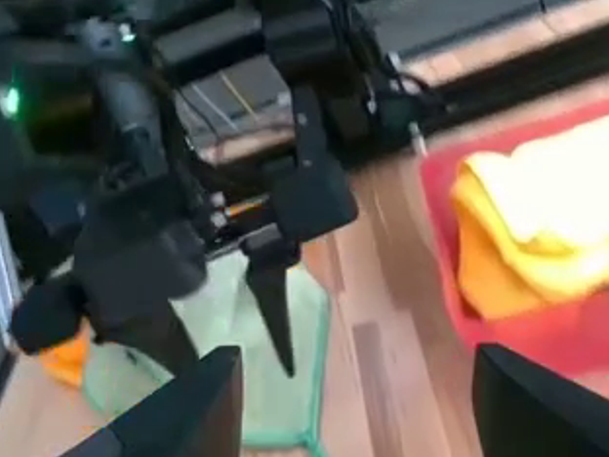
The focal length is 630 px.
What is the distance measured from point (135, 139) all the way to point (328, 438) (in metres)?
0.23

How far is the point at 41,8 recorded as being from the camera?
23.1cm

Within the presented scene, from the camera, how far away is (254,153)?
701 millimetres

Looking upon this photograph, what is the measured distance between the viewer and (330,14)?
55.1 centimetres

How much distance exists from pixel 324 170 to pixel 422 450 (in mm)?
172

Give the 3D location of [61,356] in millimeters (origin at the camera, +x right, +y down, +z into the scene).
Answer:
(-202, 107, 519)

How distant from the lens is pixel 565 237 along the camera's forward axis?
0.36 m

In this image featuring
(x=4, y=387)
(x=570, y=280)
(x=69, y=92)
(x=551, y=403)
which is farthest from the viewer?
(x=4, y=387)

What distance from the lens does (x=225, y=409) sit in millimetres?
88

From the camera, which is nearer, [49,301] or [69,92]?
[69,92]

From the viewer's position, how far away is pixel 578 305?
12.78 inches

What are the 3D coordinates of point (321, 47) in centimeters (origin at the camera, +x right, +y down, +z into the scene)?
(1.4, -15.7, 56.1)

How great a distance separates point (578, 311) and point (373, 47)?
1.231 feet

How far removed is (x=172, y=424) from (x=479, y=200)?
1.175 ft

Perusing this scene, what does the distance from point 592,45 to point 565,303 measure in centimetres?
41.1

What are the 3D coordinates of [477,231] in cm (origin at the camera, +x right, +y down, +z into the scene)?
(11.3, 0.2, 41.6)

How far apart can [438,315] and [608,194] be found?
134mm

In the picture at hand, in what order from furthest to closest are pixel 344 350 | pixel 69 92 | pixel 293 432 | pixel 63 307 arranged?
pixel 344 350, pixel 293 432, pixel 63 307, pixel 69 92

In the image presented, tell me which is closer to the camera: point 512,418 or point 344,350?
point 512,418

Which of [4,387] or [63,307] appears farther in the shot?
[4,387]

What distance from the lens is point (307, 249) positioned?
0.56 metres

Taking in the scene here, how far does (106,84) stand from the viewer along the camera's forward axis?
0.799 feet

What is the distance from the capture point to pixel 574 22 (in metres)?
0.70
